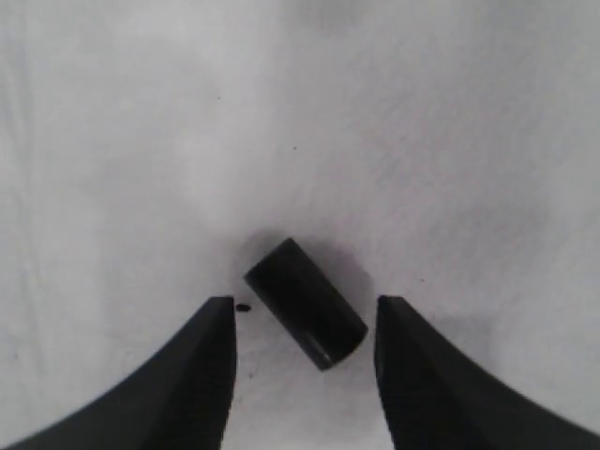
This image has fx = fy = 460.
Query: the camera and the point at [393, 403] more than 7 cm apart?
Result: yes
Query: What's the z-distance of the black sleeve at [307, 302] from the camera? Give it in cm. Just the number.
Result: 12.5
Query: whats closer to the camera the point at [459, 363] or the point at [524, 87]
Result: point at [459, 363]
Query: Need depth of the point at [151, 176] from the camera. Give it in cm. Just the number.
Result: 14.3
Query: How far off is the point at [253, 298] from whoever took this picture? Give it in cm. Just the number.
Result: 14.0
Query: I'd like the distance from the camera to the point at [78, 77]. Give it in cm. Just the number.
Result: 14.6
